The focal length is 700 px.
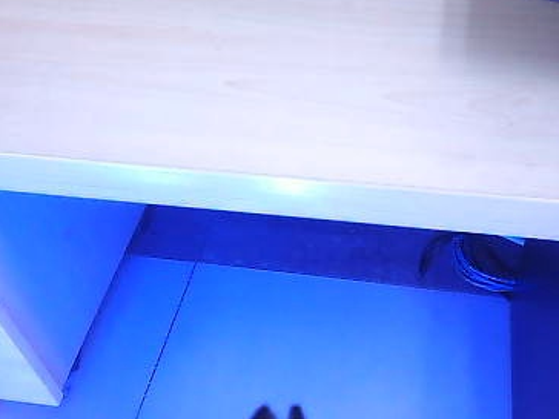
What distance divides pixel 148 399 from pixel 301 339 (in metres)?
0.21

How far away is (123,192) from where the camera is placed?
0.985 feet

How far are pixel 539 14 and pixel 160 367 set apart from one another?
2.524 feet

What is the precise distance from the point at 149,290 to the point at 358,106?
0.80m

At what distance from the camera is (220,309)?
1.03 m

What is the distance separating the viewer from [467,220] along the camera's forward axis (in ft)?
0.91

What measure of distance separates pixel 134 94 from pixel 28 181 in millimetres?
59

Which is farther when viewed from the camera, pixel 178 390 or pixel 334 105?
pixel 178 390

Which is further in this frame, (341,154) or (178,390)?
(178,390)

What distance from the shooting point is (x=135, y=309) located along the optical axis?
40.92 inches

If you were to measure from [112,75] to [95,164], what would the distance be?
5.9cm

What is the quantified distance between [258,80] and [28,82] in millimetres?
109

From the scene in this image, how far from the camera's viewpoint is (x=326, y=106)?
0.31 metres

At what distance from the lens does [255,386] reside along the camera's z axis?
3.137ft

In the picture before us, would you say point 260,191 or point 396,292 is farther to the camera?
point 396,292

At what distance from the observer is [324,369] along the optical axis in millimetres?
960

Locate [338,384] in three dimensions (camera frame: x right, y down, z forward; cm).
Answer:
(7.9, 23.0, 94.3)

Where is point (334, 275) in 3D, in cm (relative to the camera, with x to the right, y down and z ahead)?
(8.1, 9.8, 104.7)

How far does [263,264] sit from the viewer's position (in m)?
1.07

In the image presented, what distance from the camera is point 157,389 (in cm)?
96.6

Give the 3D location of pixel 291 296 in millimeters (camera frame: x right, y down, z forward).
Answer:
(18, 127, 1035)
